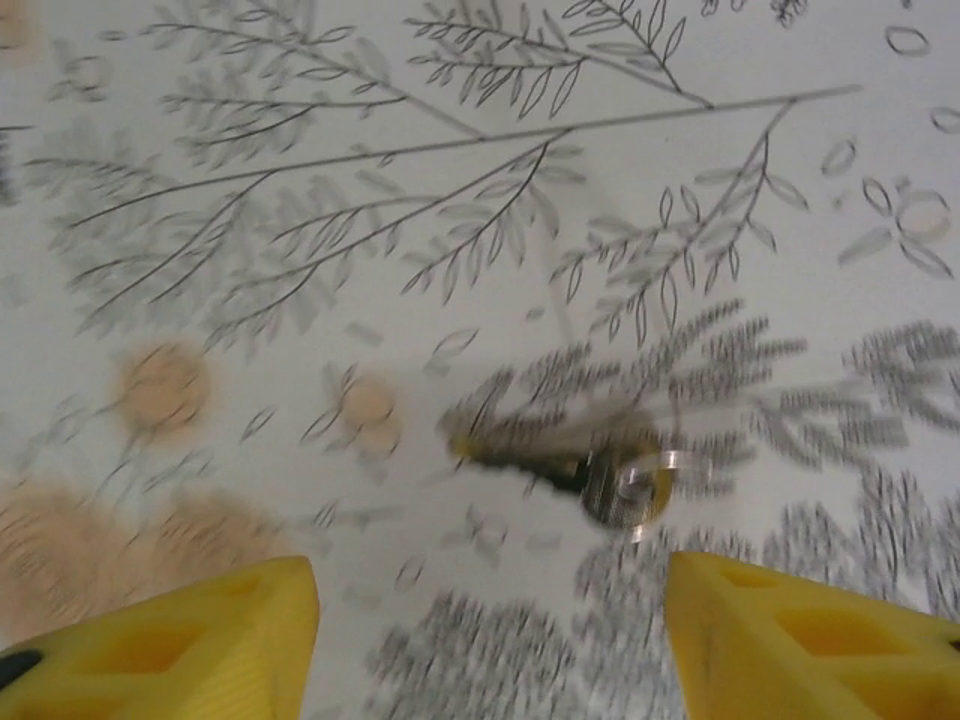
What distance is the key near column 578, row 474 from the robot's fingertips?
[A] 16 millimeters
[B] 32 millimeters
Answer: B
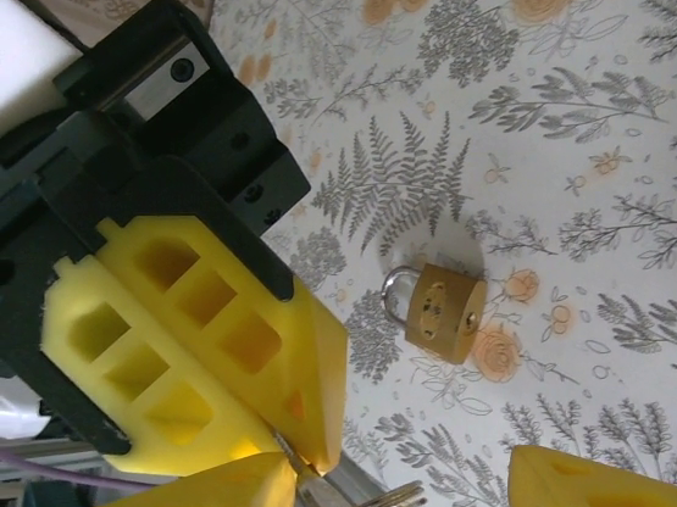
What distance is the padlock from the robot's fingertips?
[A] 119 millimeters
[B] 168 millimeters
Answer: B
